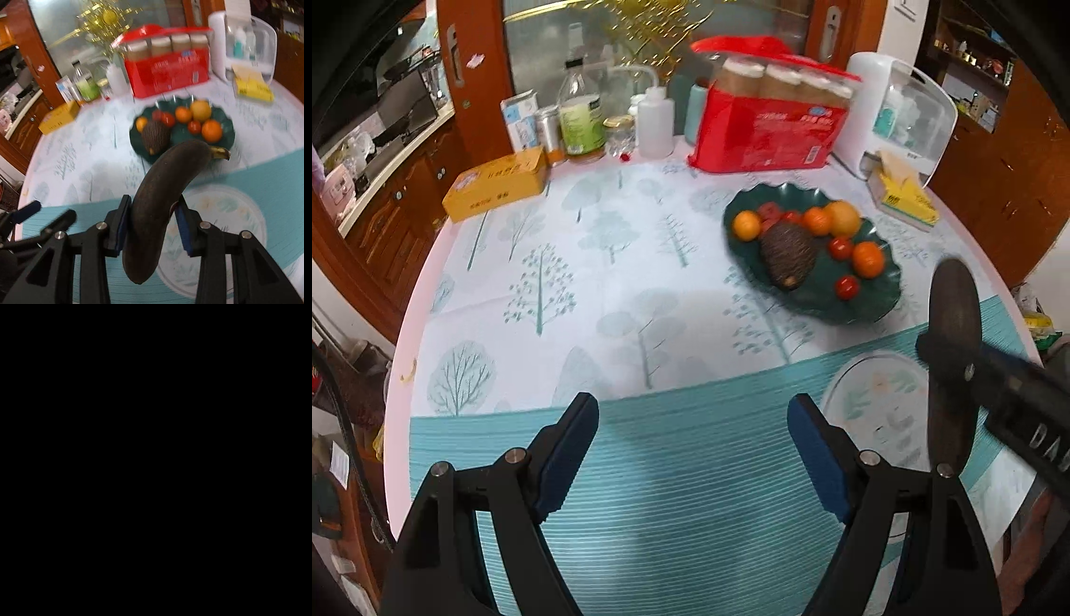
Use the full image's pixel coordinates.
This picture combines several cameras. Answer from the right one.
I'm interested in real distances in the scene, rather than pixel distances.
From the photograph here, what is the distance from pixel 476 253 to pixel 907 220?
717 millimetres

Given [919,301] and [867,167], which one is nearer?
[919,301]

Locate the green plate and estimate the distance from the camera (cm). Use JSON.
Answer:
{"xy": [876, 303], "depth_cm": 28.4}

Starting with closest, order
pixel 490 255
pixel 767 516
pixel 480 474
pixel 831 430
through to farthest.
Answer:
1. pixel 480 474
2. pixel 831 430
3. pixel 767 516
4. pixel 490 255

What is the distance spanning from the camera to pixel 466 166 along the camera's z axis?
43.9cm

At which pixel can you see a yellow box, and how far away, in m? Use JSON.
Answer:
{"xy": [497, 189], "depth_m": 0.348}

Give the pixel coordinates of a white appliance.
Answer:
(900, 108)

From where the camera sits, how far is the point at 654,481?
0.648 ft

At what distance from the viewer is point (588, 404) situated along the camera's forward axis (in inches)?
4.12

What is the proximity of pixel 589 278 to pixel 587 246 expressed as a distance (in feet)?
0.165

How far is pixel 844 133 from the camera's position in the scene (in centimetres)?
44.8

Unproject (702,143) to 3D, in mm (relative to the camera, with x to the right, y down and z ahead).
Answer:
(19, -267, 382)

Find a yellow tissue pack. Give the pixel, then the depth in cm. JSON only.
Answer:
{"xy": [904, 197], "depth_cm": 38.1}

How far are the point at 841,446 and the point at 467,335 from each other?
340mm

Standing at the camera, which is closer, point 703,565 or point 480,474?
point 480,474

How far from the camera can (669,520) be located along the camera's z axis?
0.182 m

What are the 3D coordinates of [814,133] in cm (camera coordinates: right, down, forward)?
(21.2, -31.8, 38.6)

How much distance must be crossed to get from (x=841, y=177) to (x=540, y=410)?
0.619 meters

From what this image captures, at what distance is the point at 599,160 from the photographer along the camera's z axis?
44.2 cm

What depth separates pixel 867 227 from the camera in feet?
1.149

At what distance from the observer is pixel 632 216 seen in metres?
0.356
